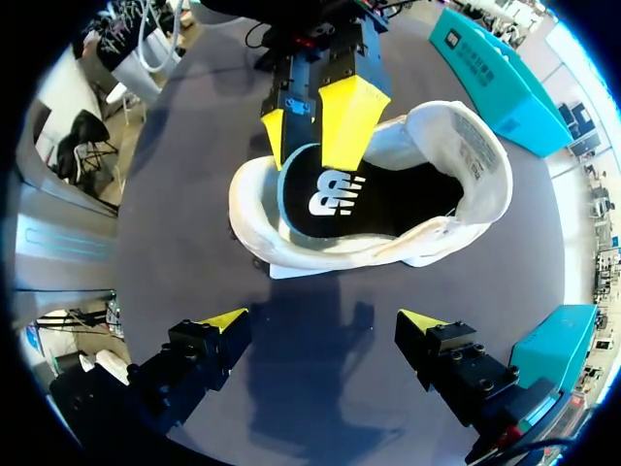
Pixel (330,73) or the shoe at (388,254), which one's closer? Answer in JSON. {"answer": "pixel (330,73)"}
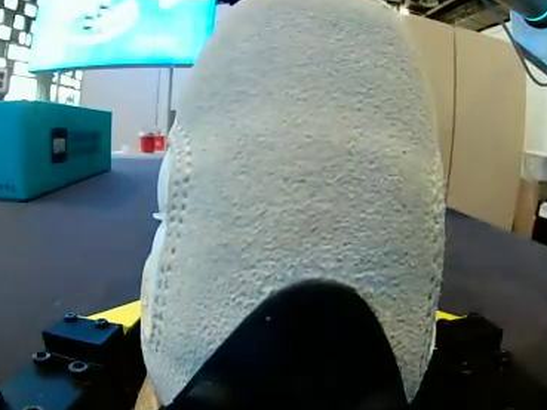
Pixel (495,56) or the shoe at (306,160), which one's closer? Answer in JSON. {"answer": "shoe at (306,160)"}
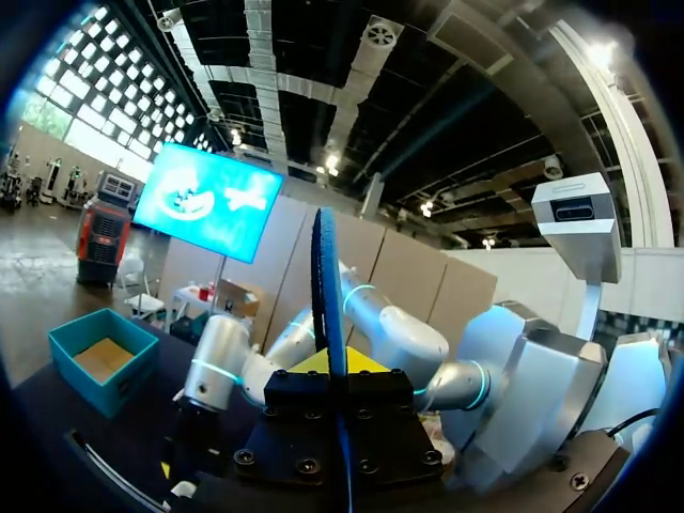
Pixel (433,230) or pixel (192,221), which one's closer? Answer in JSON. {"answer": "pixel (192,221)"}
